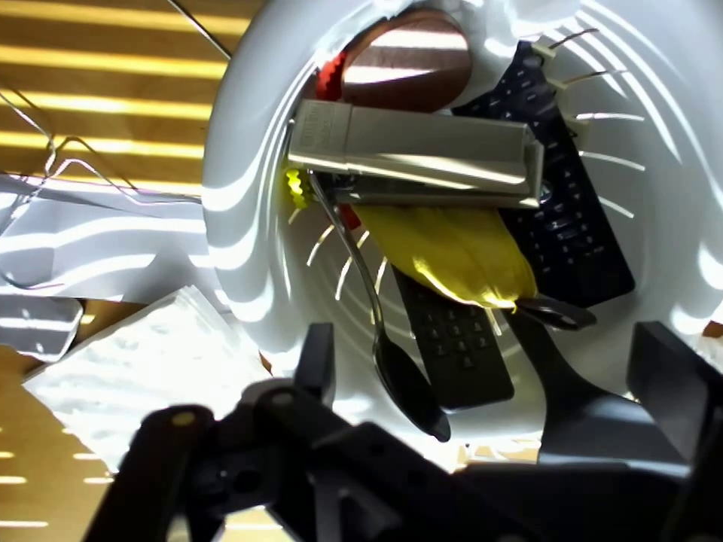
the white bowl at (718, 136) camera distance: 25.6 cm
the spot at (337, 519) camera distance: 9.7 cm
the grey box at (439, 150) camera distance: 27.7 cm
